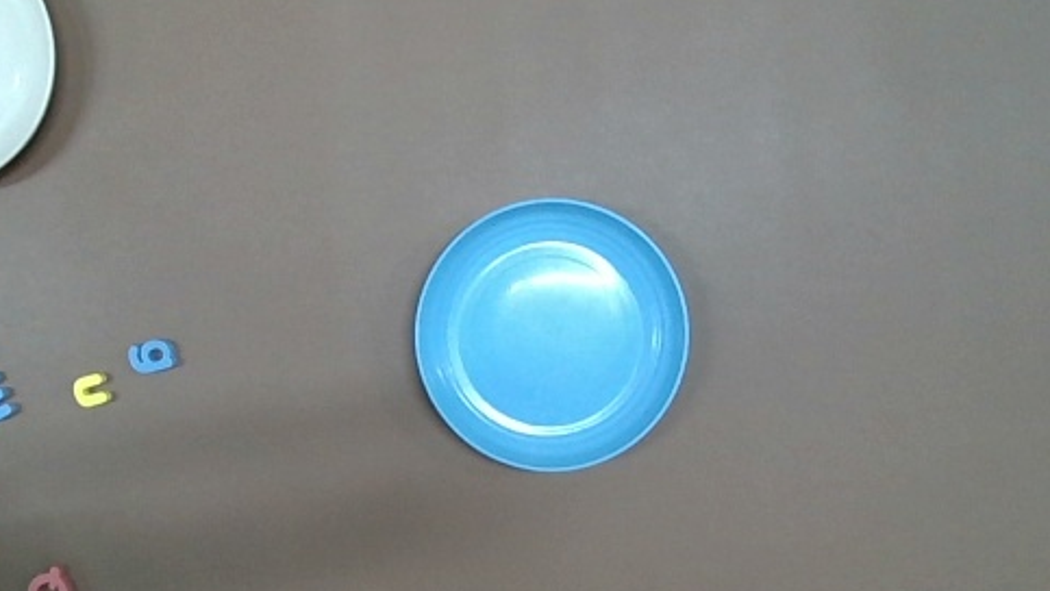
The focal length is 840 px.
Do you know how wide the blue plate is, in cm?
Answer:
~19.7 centimeters.
